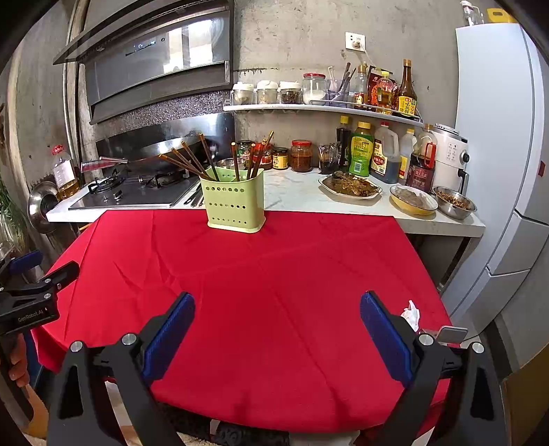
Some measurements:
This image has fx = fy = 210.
Q1. Camera distance of the pale green perforated utensil holder at (x=234, y=202)?
A1. 18.6 inches

Q2. Is the surface at (x=404, y=112) more in the foreground than the red-covered table at (x=260, y=275)? (yes/no)
A2. No

Q3. The crumpled tissue at (x=411, y=312) is how far from the camera?
A3. 10.5 inches

Q4. distance from camera to the surface at (x=252, y=285)?
A4. 14.5 inches

Q5. Quick one: depth of the surface at (x=396, y=228)?
A5. 20.2 inches

Q6. From where this photo was taken, how far away is the surface at (x=161, y=389)?
A6. 7.6 inches

Q7. Which is closest to the camera between the surface at (x=198, y=158) and the surface at (x=431, y=133)?
A7. The surface at (x=431, y=133)

